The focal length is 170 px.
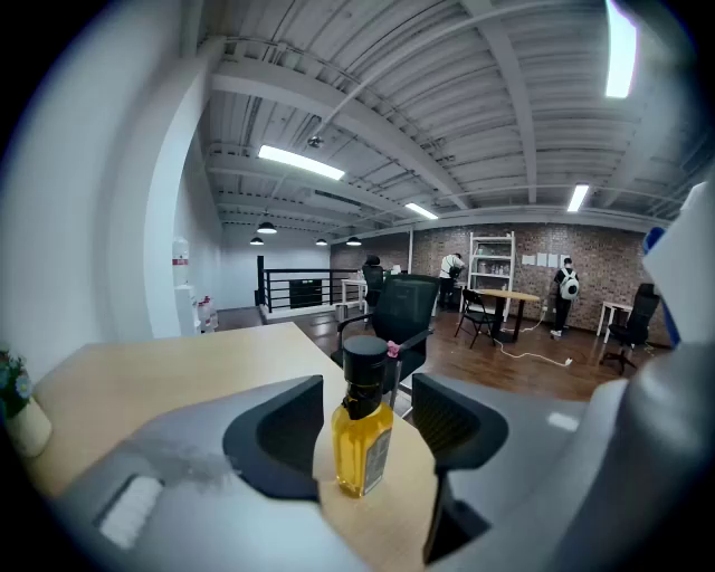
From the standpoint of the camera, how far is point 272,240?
5.376 m

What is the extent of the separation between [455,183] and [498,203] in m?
1.730

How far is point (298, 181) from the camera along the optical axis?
9.292 ft

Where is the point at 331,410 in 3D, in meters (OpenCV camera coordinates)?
(-0.056, 0.225, 0.273)

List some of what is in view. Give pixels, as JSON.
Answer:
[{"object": "bottle", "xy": [363, 437]}]

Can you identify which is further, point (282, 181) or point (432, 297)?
point (282, 181)

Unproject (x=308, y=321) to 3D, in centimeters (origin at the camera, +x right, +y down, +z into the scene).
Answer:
(-98.3, 59.2, 305.7)

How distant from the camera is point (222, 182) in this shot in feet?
9.231

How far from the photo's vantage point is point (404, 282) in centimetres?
126.9

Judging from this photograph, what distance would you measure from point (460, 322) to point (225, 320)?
14.116ft

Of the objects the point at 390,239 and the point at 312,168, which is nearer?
the point at 312,168

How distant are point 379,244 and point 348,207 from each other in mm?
2117

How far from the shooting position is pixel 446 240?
4.500m

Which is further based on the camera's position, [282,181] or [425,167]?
[282,181]

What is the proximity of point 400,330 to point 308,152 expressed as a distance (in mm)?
3044

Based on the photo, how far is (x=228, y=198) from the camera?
3374 mm

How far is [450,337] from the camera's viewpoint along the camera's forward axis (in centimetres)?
250.9

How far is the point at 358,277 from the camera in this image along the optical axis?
132.89 inches
